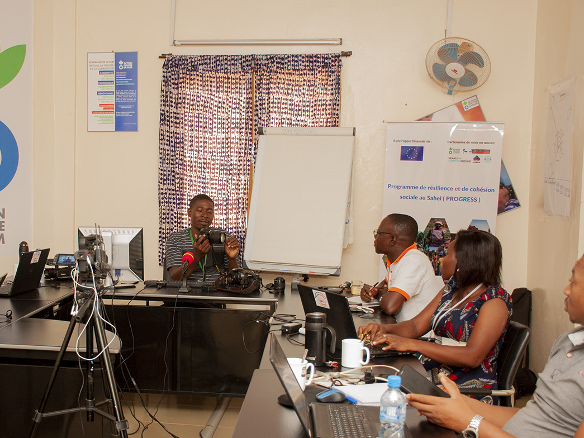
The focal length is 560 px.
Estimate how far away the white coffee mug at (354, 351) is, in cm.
204.9
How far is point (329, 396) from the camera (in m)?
1.676
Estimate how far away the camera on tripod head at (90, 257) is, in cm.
238.9
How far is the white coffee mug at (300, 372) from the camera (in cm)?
183.1
